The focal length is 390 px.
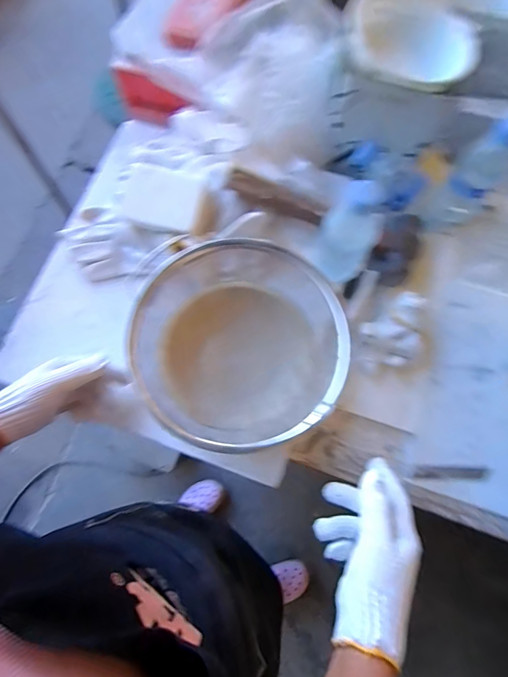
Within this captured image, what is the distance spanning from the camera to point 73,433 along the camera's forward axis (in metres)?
1.369

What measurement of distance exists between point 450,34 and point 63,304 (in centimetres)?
68.8

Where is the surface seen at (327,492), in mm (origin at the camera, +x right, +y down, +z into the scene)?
(80, 169, 424)

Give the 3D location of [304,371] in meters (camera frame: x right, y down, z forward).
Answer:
(0.060, 0.040, 0.464)

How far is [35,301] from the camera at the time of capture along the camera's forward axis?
1.808 feet

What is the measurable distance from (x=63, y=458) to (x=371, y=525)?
1282 millimetres

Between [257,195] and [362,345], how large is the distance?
253mm

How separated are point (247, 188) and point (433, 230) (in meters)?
0.310

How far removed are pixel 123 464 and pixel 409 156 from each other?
4.023 feet

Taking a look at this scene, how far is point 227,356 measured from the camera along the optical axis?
1.638 ft

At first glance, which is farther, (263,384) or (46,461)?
(46,461)

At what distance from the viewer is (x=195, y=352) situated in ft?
1.634

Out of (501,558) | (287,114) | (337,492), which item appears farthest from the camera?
(501,558)

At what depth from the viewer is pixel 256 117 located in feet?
1.845

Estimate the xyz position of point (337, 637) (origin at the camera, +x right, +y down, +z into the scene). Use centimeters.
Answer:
(7.1, 25.4, 32.6)

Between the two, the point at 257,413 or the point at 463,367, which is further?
the point at 463,367

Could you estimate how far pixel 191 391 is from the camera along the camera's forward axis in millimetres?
471

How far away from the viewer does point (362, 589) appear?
32.8cm

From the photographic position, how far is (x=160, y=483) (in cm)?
131.9

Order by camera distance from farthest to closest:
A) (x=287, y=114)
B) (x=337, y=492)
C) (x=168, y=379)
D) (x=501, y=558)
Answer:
(x=501, y=558) > (x=287, y=114) > (x=168, y=379) > (x=337, y=492)

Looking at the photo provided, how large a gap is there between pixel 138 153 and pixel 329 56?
30.1 centimetres

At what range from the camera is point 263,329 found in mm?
506

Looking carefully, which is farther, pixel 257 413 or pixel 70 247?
pixel 70 247
